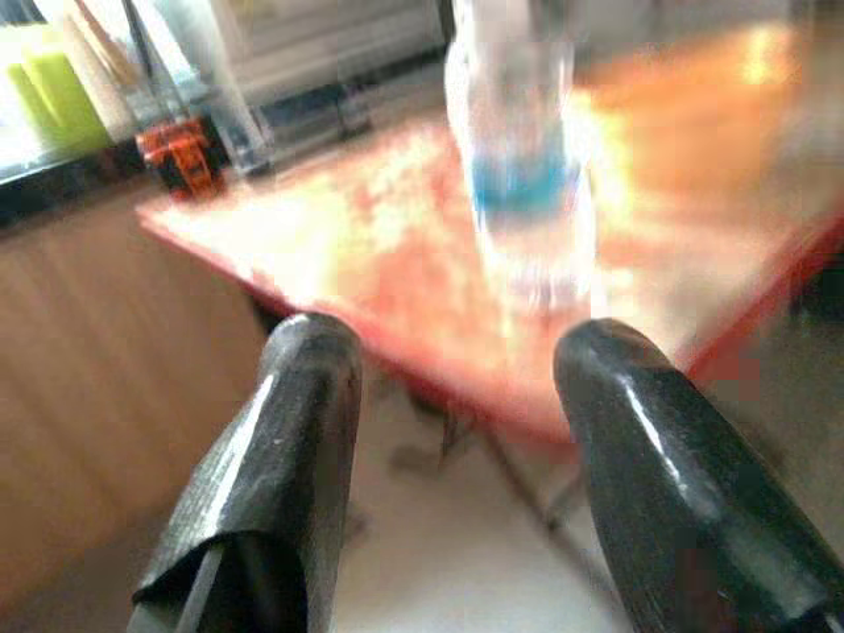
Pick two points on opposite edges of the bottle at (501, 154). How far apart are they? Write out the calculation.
Real size ~ 4.9 cm
Opposite edges: (461, 160), (575, 145)
Size in pixels = sqrt((575 - 461)**2 + (160 - 145)**2) = 115 px
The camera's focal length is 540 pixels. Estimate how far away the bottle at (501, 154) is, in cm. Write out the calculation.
Depth = focal length * real size / size in pixels = 540 * 4.9 / 115 = 23.0 cm
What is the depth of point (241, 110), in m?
1.148
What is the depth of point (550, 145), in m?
0.224
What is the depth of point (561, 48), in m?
0.213
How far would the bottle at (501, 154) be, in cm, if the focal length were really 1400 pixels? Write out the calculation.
Depth = focal length * real size / size in pixels = 1400 * 4.9 / 115 = 59.7 cm
